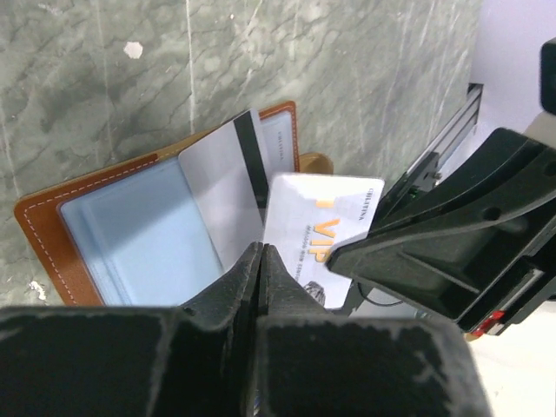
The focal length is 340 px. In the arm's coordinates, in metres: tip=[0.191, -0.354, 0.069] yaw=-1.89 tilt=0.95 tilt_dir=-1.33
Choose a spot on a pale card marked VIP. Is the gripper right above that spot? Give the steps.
Pale card marked VIP: at (317, 221)
Going straight down, the gripper lands at: (206, 221)
Error right in the picture: about 0.025 m
Error up in the picture: about 0.006 m
Picture right, in the arm's axes = (cos(yaw), sin(yaw)) = (cos(-1.89), sin(-1.89)) = (-0.314, -0.949)
Picture up, in the arm's axes = (-sin(yaw), cos(yaw)) = (0.949, -0.314)
Move = error right * picture right + error up * picture up = 0.025 * (-0.314, -0.949) + 0.006 * (0.949, -0.314) = (-0.002, -0.026) m
Goal = tip + move = (0.191, -0.354) + (-0.002, -0.026) = (0.189, -0.380) m
Distance to move = sqrt((-0.002)^2 + (-0.026)^2) = 0.026 m
Lined up (within 0.02 m)? 0.026 >= 0.02, so no
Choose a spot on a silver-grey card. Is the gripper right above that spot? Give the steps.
Silver-grey card: at (217, 195)
Going straight down, the gripper lands at: (206, 221)
Error right in the picture: about 0.009 m
Error up in the picture: about 0.011 m
Picture right, in the arm's axes = (cos(yaw), sin(yaw)) = (cos(-1.89), sin(-1.89)) = (-0.314, -0.949)
Picture up, in the arm's axes = (-sin(yaw), cos(yaw)) = (0.949, -0.314)
Move = error right * picture right + error up * picture up = 0.009 * (-0.314, -0.949) + 0.011 * (0.949, -0.314) = (0.008, -0.012) m
Goal = tip + move = (0.191, -0.354) + (0.008, -0.012) = (0.199, -0.366) m
Distance to move = sqrt(0.008^2 + (-0.012)^2) = 0.014 m
Lined up (within 0.02 m)? 0.014 < 0.02, so yes
